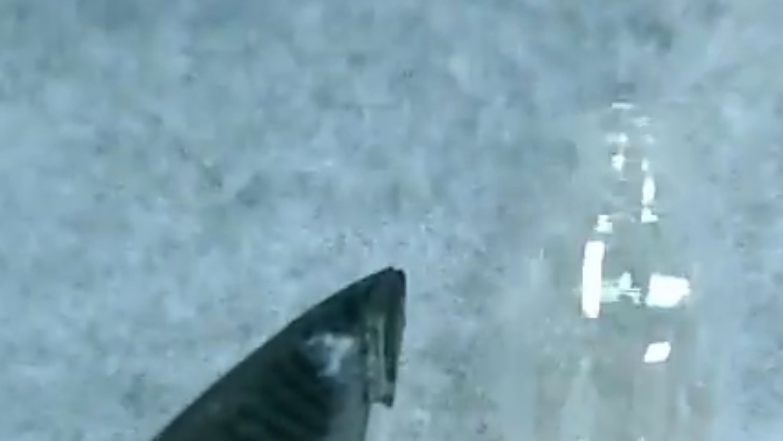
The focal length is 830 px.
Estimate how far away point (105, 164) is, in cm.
16.0
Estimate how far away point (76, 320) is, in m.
0.171
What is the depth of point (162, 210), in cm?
16.3
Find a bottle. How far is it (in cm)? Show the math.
Position in the image: (614, 351)
Edge pixels: (505, 341), (727, 343)
Size in the image = sqrt((727 - 505)^2 + (343 - 341)^2) = 222 px
Physical size ≈ 4.7 cm
Depth = focal length * physical size / size in the image = 830 * 4.7 / 222 = 17.6 cm
